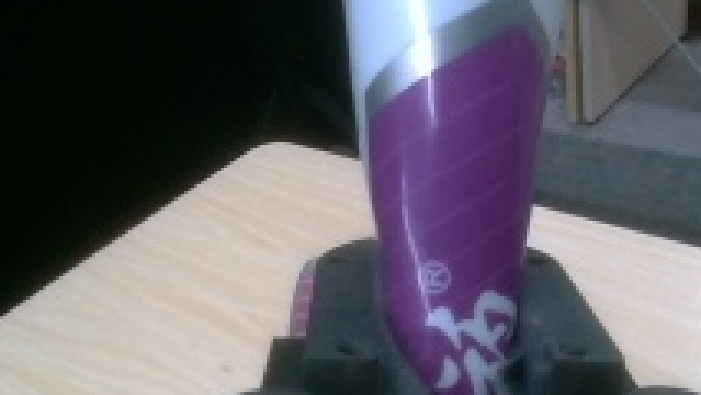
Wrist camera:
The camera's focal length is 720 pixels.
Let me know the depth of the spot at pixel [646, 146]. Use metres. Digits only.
1.609
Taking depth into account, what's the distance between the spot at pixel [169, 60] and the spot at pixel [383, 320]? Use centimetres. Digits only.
82.8
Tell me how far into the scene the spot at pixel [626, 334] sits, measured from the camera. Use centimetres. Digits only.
35.5
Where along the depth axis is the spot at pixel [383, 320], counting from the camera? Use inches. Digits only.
3.3
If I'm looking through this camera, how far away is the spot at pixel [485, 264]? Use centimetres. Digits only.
8.4
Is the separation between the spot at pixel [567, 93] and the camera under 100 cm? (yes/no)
No
